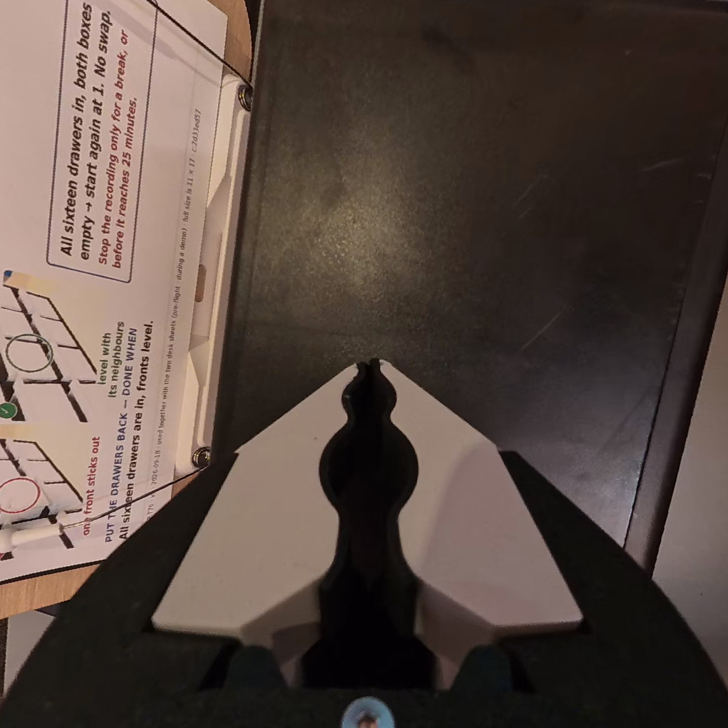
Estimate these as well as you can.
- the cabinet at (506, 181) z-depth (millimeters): 149
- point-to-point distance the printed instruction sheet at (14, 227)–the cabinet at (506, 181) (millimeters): 191
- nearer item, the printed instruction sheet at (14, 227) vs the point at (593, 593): point at (593, 593)
